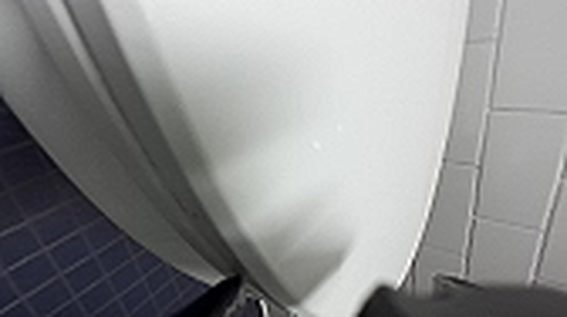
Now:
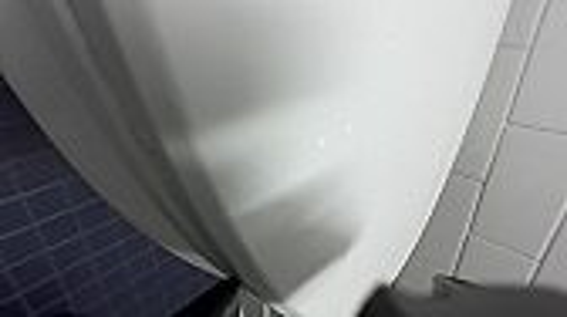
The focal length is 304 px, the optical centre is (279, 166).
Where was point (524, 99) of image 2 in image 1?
[501, 86]
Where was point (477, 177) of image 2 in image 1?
[471, 162]
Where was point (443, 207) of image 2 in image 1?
[443, 196]
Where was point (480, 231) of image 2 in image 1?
[484, 212]
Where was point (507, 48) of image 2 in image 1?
[475, 44]
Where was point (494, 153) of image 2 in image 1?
[483, 140]
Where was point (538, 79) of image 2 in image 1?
[510, 66]
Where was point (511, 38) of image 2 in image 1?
[476, 34]
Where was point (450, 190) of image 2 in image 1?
[446, 179]
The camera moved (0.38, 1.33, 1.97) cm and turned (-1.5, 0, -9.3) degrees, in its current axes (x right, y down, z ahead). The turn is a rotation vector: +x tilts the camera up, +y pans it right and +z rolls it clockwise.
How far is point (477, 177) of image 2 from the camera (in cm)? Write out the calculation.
In image 1: (471, 162)
Lens distortion: small
With the camera's turn undone = (471, 162) rotated by (1.5, 0, 9.3) degrees = (470, 185)
Shift in y = 185 − 177 = 8 px, too small to triangulate
Depth ≈ 38.3 cm
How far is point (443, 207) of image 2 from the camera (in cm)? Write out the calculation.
In image 1: (443, 196)
Lens distortion: small
With the camera's turn undone = (443, 196) rotated by (1.5, 0, 9.3) degrees = (436, 214)
Shift in x = 436 − 443 = -7 px, too small to triangulate
Depth ≈ 42.5 cm
